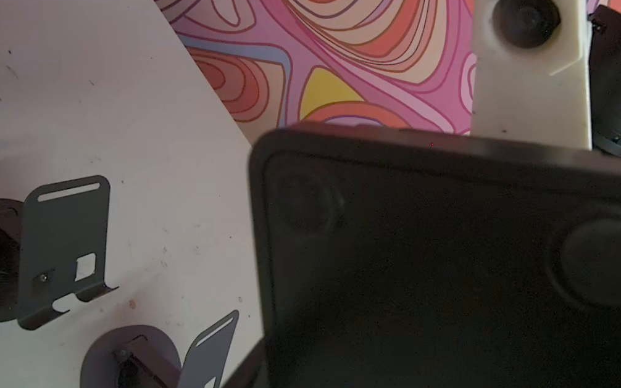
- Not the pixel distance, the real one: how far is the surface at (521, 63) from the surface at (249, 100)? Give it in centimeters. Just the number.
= 64.6
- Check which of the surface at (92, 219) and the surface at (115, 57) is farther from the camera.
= surface at (115, 57)
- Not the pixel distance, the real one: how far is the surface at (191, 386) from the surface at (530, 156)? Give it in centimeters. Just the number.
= 34.5
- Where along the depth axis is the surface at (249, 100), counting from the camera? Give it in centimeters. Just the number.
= 74.0
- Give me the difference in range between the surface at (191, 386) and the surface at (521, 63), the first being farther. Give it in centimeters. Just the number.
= 23.0
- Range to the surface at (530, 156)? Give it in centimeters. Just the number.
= 5.9
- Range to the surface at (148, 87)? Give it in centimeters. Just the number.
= 56.8
